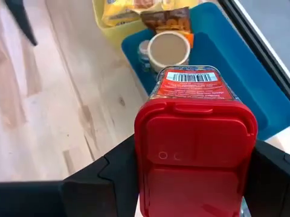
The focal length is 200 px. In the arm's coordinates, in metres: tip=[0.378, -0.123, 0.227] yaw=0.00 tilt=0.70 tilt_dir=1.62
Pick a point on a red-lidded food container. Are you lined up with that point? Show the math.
Red-lidded food container: at (192, 121)
Going straight down, the gripper lands at: (191, 141)
Offset right in the picture ≈ -0.002 m
Offset up in the picture ≈ 0.001 m
Picture right, in the arm's axes = (cos(yaw), sin(yaw)) = (cos(0.00), sin(0.00)) = (1.000, 0.000)
Picture up, in the arm's axes = (-sin(yaw), cos(yaw)) = (0.000, 1.000)
Move = offset right × picture right + offset up × picture up = -0.002 × (1.000, 0.000) + 0.001 × (0.000, 1.000) = (-0.002, 0.001) m
New position = tip + move = (0.378, -0.123) + (-0.002, 0.001) = (0.376, -0.122) m
Length of the move = √((-0.002)² + 0.001²) = 0.002 m
Lined up (within 0.02 m)? 0.002 < 0.02, so yes
